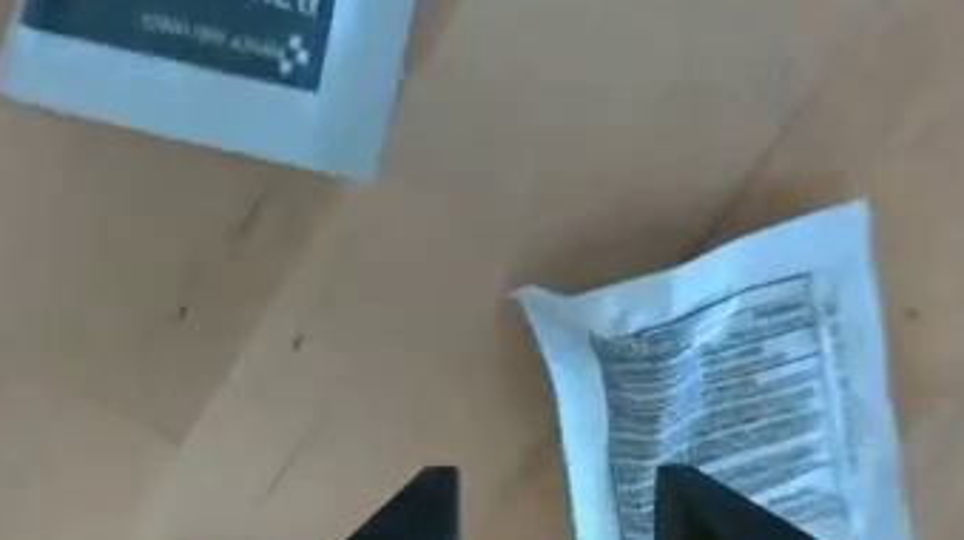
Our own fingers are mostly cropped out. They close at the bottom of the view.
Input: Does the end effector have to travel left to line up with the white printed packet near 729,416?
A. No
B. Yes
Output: A.
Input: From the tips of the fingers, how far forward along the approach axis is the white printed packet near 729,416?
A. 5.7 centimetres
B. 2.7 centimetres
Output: B.
